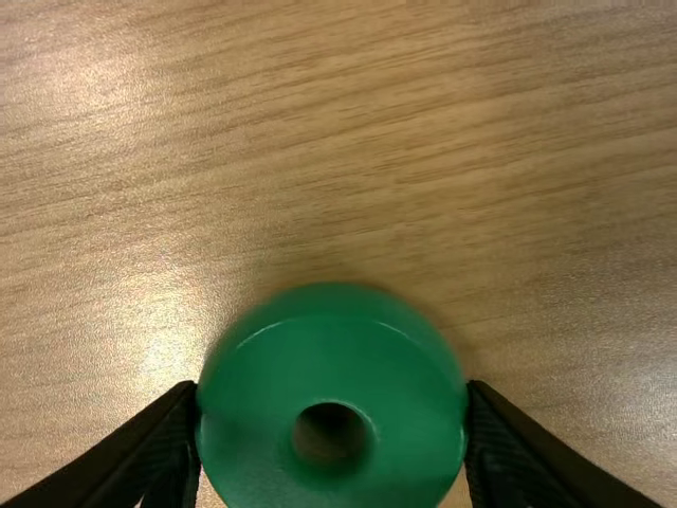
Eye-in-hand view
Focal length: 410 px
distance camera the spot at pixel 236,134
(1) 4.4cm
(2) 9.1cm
(2)
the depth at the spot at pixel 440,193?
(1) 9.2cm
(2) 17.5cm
(1)
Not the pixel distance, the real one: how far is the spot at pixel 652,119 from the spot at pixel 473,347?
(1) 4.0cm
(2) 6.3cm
(2)
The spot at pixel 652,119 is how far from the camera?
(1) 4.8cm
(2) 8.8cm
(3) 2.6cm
(2)
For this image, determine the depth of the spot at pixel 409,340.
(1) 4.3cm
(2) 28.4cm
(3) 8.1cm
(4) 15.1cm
(3)
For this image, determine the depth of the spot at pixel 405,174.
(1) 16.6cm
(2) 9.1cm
(2)
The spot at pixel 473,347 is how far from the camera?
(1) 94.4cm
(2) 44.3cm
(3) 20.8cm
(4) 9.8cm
(4)
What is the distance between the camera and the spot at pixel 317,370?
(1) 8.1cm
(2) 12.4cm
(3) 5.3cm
(1)
